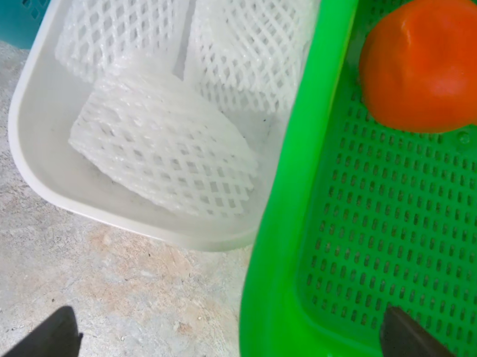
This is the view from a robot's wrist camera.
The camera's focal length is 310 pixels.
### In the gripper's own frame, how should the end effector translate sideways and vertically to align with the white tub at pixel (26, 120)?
You'd move 11.1 cm left and 2.3 cm up.

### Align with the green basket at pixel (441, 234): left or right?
For the green basket at pixel (441, 234), it's right.

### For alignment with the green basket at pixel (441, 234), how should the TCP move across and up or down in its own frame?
Move 14.9 cm right and 6.0 cm down.

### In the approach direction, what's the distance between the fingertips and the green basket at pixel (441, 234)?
About 10.5 cm along the axis.

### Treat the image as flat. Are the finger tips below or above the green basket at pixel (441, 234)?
In the image, the finger tips are below the green basket at pixel (441, 234).

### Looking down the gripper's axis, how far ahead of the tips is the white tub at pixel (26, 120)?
9.5 cm ahead.

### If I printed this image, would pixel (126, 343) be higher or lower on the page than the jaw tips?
Pixel (126, 343) is lower in the image.

